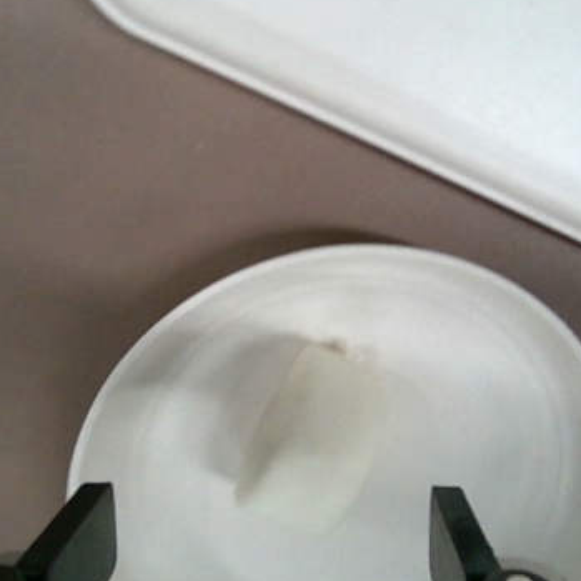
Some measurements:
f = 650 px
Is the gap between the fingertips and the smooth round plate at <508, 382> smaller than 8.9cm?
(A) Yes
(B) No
B
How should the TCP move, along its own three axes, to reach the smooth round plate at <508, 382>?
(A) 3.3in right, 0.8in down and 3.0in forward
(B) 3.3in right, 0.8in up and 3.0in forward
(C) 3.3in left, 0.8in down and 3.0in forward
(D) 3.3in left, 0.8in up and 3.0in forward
B
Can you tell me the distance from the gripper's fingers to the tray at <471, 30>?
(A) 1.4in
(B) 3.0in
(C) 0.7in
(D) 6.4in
D
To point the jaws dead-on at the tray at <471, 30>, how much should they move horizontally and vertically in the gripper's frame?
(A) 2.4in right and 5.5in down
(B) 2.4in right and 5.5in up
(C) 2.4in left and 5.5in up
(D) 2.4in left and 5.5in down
B
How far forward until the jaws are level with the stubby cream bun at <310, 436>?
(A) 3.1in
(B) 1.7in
B
